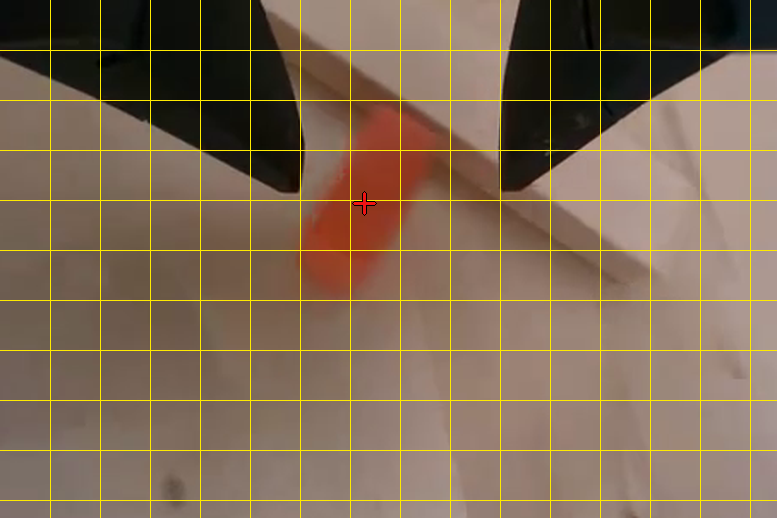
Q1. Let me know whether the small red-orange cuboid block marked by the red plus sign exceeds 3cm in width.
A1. No.

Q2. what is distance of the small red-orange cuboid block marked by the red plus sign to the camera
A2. 12.6cm.

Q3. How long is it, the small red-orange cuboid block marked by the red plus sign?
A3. 4.6cm.

